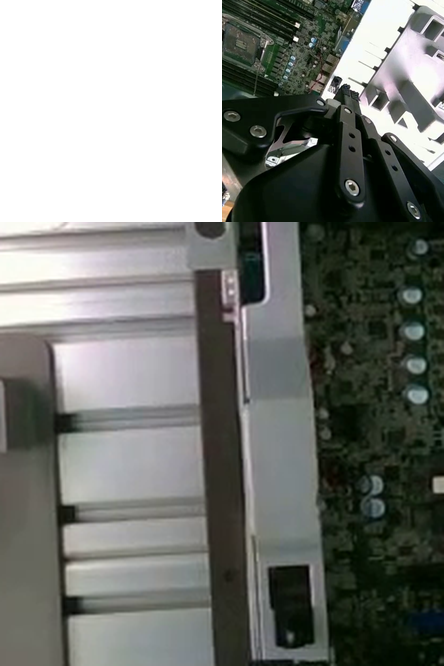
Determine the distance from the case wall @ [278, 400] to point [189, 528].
18.3 centimeters

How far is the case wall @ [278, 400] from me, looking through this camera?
20.1 centimeters

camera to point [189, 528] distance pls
37.6 centimeters

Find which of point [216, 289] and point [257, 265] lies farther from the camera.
point [216, 289]

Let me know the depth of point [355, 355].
35.0 centimeters

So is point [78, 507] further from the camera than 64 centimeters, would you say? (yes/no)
no

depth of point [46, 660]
37.5 centimeters

